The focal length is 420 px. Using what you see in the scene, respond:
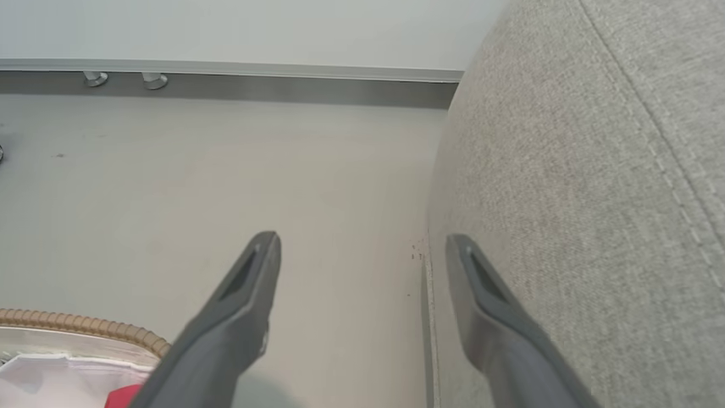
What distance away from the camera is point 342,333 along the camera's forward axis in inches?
17.54

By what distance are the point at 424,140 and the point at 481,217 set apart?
0.466 metres

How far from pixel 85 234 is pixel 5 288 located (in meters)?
0.111

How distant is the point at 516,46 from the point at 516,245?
0.120 m

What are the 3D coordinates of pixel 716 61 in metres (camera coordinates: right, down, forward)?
(0.120, -0.049, 0.144)

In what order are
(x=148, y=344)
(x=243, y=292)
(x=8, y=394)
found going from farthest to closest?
(x=8, y=394)
(x=148, y=344)
(x=243, y=292)

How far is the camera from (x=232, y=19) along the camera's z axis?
581 millimetres

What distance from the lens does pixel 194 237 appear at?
1.731ft

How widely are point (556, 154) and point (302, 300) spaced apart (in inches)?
14.24

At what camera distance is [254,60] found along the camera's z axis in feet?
2.053

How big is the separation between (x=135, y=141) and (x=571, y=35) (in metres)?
0.641

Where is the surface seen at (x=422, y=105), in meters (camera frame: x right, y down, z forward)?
(0.098, -0.166, 0.716)

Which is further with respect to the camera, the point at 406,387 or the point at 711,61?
the point at 406,387

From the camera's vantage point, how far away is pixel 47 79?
2.486 feet

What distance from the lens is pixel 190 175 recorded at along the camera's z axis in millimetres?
600

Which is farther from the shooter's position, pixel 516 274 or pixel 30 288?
pixel 30 288

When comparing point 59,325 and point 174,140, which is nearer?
point 59,325

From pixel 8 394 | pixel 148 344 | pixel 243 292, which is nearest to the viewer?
pixel 243 292

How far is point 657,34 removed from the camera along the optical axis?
0.165 meters

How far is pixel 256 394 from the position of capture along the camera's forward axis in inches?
15.79

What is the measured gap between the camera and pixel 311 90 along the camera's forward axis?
0.739 meters

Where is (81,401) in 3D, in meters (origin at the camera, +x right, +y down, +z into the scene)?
(-0.241, 0.168, 0.322)

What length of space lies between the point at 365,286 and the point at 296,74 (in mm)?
346
